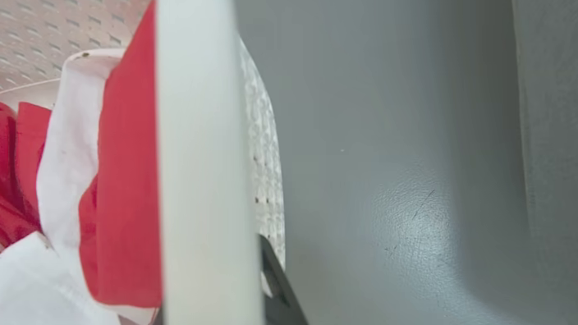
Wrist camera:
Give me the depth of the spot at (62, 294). 148 mm.
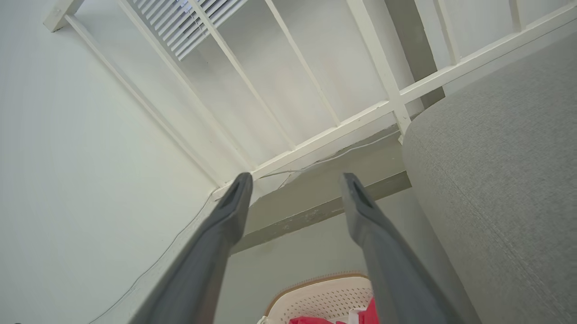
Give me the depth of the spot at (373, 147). 909 mm.
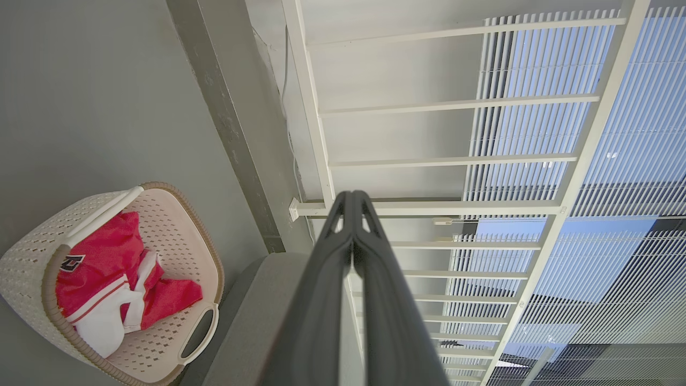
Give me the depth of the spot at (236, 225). 809 mm.
